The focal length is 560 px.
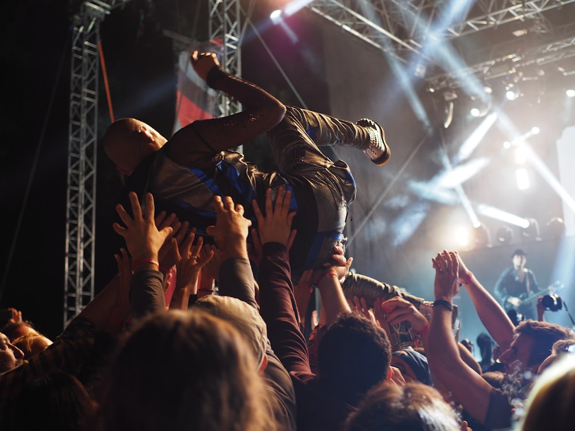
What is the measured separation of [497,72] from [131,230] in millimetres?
10440

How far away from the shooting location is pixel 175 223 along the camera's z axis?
6.46ft

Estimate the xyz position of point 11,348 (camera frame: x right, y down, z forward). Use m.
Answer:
(-1.08, 0.52, 2.18)

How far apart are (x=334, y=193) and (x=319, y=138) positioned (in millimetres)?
330

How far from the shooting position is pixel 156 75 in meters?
9.02

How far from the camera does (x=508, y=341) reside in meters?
2.50

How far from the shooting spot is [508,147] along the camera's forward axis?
12.9 meters

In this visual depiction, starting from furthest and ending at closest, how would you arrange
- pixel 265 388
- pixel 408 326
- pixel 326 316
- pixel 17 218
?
pixel 17 218 > pixel 408 326 > pixel 326 316 > pixel 265 388

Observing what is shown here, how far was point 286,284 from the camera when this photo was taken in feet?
5.55

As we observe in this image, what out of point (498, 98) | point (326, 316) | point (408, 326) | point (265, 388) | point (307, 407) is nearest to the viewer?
point (265, 388)

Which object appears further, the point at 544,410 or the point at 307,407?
the point at 307,407

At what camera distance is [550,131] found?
40.6 ft

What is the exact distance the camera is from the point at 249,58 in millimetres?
9664

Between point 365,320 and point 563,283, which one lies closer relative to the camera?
point 365,320

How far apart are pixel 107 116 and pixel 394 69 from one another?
5.29m

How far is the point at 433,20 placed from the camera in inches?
384

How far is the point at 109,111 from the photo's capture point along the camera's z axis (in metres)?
9.55

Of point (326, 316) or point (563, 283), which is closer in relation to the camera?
point (326, 316)

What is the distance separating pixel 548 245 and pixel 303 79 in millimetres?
5250

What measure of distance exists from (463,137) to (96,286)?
836 centimetres

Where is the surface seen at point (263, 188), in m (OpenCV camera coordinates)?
(-0.09, -0.10, 2.03)

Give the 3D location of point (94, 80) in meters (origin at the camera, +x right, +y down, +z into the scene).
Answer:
(-3.21, -2.25, 9.27)

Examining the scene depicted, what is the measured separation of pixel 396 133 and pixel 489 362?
242 inches
